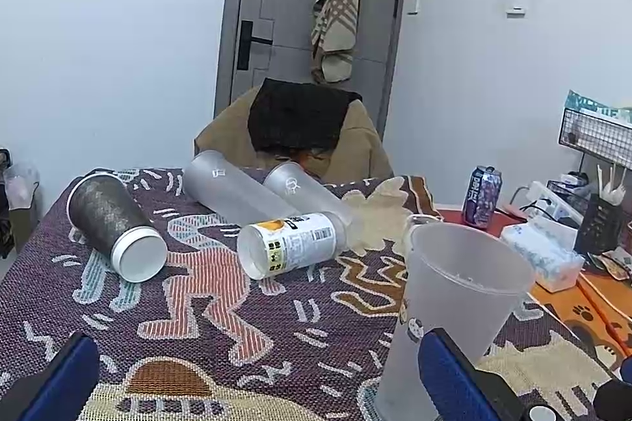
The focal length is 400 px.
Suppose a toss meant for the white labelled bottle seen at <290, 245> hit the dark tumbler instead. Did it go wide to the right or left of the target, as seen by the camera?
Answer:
left
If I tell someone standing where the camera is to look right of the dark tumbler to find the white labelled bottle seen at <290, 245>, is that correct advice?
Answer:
yes
